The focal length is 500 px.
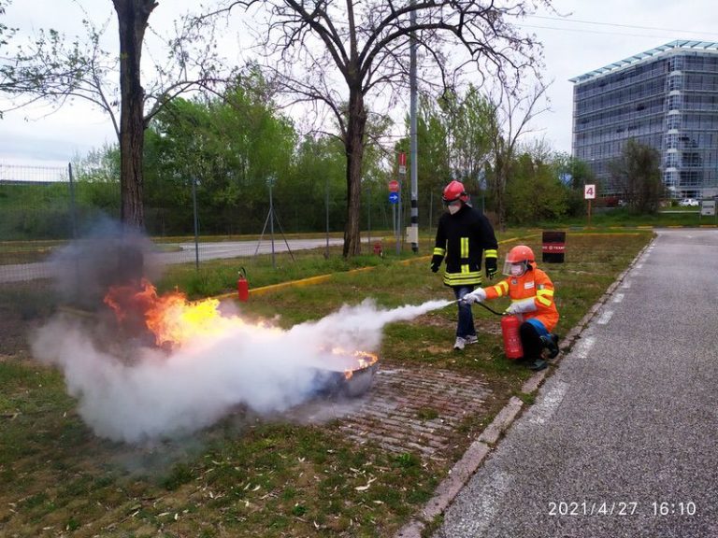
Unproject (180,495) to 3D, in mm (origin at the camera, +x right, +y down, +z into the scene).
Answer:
(-1146, 1459, 3195)

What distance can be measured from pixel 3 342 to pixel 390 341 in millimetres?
5371

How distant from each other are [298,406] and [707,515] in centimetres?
313

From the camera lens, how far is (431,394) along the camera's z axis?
4930mm

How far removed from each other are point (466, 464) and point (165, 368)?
2.65m

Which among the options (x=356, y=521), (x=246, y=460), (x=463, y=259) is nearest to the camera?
(x=356, y=521)

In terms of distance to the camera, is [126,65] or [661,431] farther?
[126,65]

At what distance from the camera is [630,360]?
5.98m

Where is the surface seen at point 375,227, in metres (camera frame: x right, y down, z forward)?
(0.96, -2.45, 29.22)

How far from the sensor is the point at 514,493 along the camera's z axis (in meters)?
3.20

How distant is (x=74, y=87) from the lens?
8133 mm

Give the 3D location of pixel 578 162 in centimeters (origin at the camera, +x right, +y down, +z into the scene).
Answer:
(2506, -1224, 5675)

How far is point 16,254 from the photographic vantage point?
28.1 ft

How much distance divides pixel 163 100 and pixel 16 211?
317cm

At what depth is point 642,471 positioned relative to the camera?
11.2 ft

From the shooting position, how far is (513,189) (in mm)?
39438

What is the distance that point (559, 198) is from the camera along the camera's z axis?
3959cm

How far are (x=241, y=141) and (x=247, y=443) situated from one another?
97.6ft

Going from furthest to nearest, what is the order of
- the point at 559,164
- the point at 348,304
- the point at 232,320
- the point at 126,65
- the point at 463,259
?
the point at 559,164, the point at 348,304, the point at 126,65, the point at 463,259, the point at 232,320

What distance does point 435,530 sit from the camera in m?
2.84

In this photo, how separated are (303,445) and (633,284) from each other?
415 inches

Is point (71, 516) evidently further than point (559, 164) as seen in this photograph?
No
